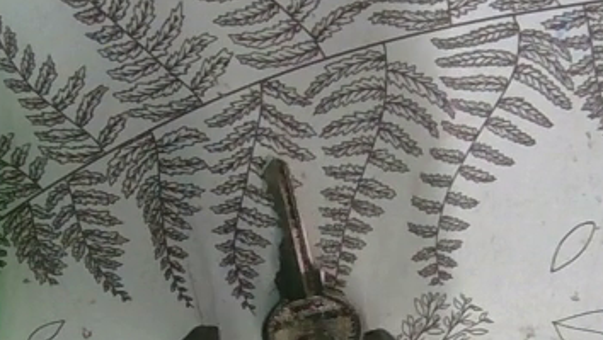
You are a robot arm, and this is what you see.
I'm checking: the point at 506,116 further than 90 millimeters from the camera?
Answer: yes
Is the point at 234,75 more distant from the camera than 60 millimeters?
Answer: yes
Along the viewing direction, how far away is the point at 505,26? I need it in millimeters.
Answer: 143 millimeters
